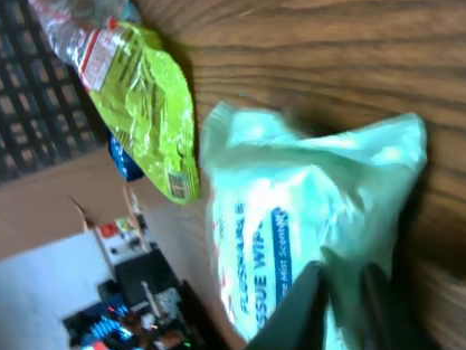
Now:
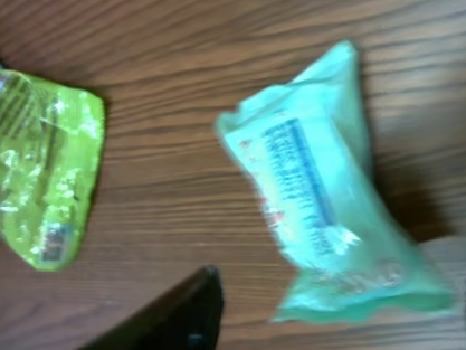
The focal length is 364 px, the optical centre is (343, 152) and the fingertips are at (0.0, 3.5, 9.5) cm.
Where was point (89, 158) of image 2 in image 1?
[186, 121]
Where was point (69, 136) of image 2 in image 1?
[167, 98]
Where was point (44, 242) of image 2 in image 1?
[169, 184]
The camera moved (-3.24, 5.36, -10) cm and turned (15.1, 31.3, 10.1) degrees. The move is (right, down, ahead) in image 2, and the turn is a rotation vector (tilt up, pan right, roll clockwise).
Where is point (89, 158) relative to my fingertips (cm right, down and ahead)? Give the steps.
In image 1: (186, 121)
Lens distortion: small
Corrected for the turn = (186, 121) rotated by (-15.1, -31.3, -10.1) degrees = (-177, 303)
Shift in x = -177 − 89 = -266 px
Pixels from centre = -177 − 343 = -520 px
Depth = (focal length × move right − pixels from centre × move ahead) / shift = (364 × (-3.24) − (-520) × (-10)) / (-266) = (-1179.36 − 5200) / (-266) = -6379.36 / (-266) = 24.0 cm
Right of the camera ≈ -16.9 cm
Down from the camera ≈ 0.4 cm
From the fingertips = (right, down, depth) − fingertips = (-16.9, 0.4, 24.0) − (0.0, 3.5, 9.5) = (-16.9, -3.1, 14.5) cm
Between the fingers? no
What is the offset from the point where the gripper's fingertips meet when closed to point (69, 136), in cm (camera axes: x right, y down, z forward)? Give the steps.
In image 1: (167, 98)
Lens distortion: small
Corrected for the turn = (167, 98) rotated by (-15.1, -31.3, -10.1) degrees = (-227, 273)
Shift in x = -227 − 69 = -296 px
Pixels from centre = -227 − 343 = -570 px
Depth = (focal length × move right − pixels from centre × move ahead) / shift = (364 × (-3.24) − (-570) × (-10)) / (-296) = (-1179.36 − 5700) / (-296) = -6879.36 / (-296) = 23.2 cm
Right of the camera ≈ -17.7 cm
Down from the camera ≈ -1.0 cm
From the fingertips = (right, down, depth) − fingertips = (-17.7, -1.0, 23.2) − (0.0, 3.5, 9.5) = (-17.7, -4.5, 13.7) cm
Between the fingers? no
